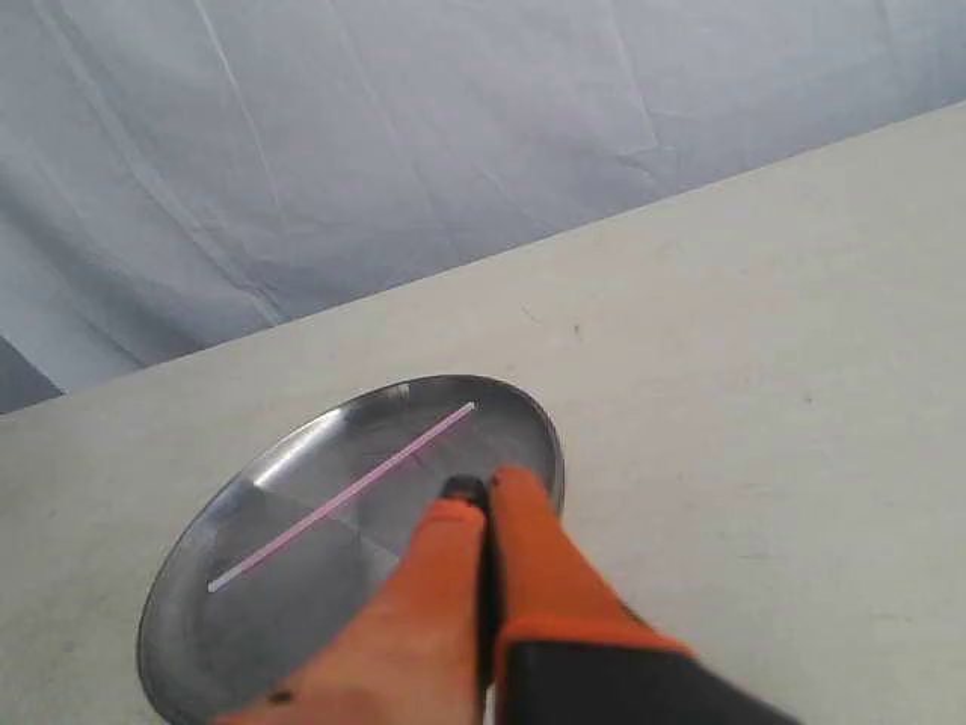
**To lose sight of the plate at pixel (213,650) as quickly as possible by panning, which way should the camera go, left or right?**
right

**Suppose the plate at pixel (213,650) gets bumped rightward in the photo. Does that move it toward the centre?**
yes

